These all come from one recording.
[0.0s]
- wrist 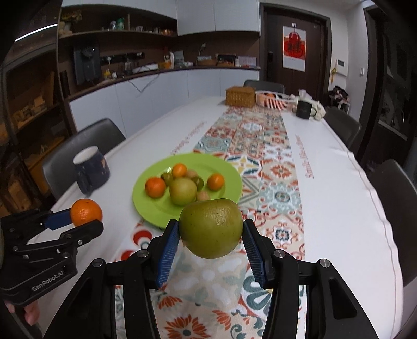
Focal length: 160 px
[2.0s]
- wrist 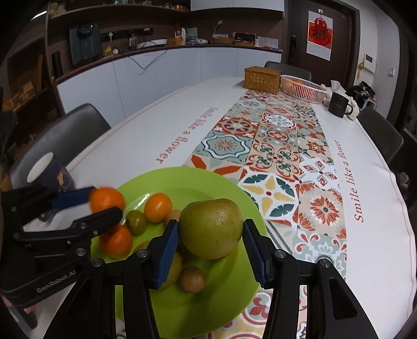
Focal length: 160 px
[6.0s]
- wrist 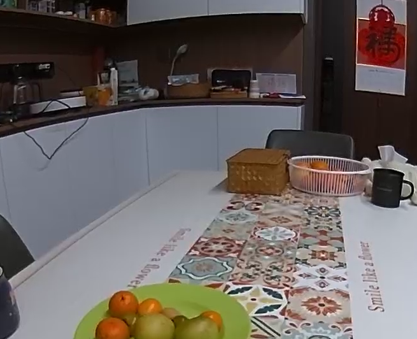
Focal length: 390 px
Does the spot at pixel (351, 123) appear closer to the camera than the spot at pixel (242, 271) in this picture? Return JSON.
{"estimate": false}
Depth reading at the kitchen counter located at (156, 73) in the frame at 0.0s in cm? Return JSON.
{"estimate_cm": 120.2}
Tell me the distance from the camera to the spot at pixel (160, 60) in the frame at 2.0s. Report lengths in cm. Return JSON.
{"estimate_cm": 98.5}
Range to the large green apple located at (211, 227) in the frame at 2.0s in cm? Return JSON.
{"estimate_cm": 9.9}
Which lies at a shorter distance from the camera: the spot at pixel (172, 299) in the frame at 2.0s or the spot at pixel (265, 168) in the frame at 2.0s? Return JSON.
{"estimate": "spot at pixel (172, 299) in the frame at 2.0s"}
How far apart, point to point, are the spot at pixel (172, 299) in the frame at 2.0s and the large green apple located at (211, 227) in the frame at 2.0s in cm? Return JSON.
{"estimate_cm": 10.2}
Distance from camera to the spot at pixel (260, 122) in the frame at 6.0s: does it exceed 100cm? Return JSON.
{"estimate": true}
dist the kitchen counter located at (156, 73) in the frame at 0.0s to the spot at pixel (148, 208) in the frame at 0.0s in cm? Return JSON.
{"estimate_cm": 145.3}
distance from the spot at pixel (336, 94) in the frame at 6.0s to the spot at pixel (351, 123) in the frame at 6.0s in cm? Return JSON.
{"estimate_cm": 22.3}
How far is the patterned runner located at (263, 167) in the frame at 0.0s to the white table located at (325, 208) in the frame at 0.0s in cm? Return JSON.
{"estimate_cm": 18.5}
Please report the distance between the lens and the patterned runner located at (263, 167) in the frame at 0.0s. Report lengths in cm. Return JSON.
{"estimate_cm": 38.7}
